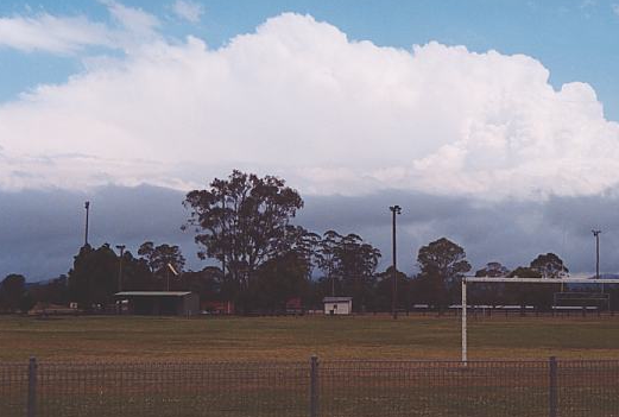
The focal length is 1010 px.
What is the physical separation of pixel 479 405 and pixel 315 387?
6351mm

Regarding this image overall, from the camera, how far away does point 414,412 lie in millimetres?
15155

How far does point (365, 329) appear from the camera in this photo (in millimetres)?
65226

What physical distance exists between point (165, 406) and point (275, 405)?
170cm

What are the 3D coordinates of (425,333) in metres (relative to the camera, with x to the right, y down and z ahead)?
(6.88, 7.37, 59.35)

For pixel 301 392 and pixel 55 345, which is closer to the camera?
pixel 301 392

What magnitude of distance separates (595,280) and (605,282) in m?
0.37

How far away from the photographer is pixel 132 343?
44363mm

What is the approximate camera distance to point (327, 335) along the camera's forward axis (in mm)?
55069

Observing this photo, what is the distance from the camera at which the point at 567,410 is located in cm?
1621

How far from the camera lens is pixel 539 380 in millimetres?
21825

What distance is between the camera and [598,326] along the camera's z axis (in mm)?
74113

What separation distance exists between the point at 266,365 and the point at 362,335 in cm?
4238

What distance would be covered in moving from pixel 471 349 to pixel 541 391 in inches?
819

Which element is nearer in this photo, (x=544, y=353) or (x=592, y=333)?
(x=544, y=353)

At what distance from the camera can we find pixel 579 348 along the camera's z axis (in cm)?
4064

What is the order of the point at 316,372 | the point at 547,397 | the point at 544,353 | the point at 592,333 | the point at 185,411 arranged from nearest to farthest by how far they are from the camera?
the point at 316,372 < the point at 185,411 < the point at 547,397 < the point at 544,353 < the point at 592,333

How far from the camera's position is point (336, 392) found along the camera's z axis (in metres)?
18.8

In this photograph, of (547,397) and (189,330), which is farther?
(189,330)

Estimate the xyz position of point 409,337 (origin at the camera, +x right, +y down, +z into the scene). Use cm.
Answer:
(514, 667, 5175)

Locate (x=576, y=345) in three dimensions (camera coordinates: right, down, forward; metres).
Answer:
(11.72, 5.99, 43.80)

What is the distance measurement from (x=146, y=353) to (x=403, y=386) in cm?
2001

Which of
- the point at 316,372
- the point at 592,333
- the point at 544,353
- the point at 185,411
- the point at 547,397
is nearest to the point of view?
the point at 316,372
